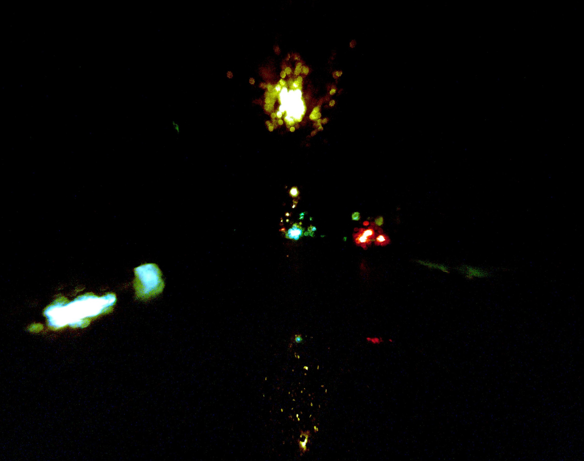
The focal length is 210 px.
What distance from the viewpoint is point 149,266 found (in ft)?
13.0

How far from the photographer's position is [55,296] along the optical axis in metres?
2.41

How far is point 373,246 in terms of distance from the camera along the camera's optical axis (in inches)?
519

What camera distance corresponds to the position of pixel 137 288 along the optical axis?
13.1 ft

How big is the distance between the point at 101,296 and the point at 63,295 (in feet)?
1.13

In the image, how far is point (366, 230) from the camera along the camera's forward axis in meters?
23.5

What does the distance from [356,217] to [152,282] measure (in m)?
23.4

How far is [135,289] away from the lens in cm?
403

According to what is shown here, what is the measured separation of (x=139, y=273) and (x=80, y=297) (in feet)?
4.49

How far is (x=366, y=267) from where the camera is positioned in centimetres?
873

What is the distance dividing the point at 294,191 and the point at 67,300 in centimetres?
3650

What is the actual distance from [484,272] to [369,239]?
8571 mm

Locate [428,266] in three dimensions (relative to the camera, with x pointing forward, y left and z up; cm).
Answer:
(651, -430, -107)

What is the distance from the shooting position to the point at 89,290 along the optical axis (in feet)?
9.18

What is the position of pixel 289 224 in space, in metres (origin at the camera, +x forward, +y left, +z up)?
(41.03, 0.76, 1.54)

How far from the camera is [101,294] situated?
2829 millimetres

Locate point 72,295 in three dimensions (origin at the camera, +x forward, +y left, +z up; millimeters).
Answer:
(2531, 2725, -776)

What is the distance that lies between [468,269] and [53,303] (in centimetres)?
787
